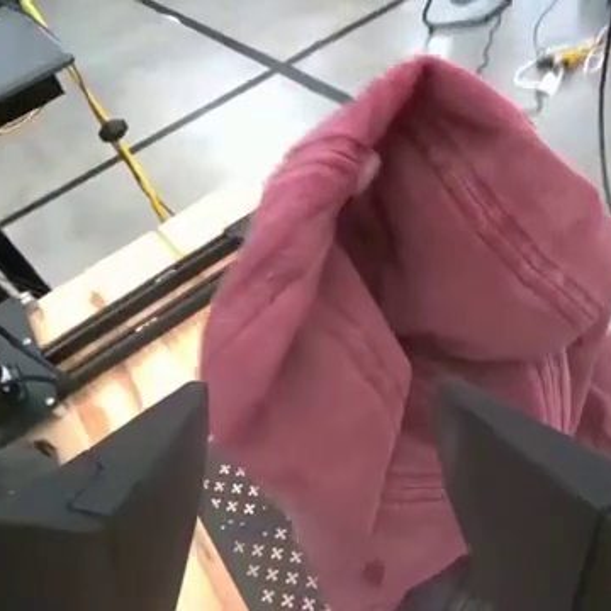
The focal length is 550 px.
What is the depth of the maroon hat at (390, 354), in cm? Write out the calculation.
Real span ≈ 16.0 cm
Opposite edges: (235, 464), (602, 205)
Span in pixels = √((602 − 235)² + (464 − 205)²) = 449 px
Distance from the camera = focal length × real span / span in pixels = 550 × 16.0 / 449 = 19.6 cm
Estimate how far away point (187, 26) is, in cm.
348.9
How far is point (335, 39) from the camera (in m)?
2.855
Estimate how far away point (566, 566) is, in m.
0.068
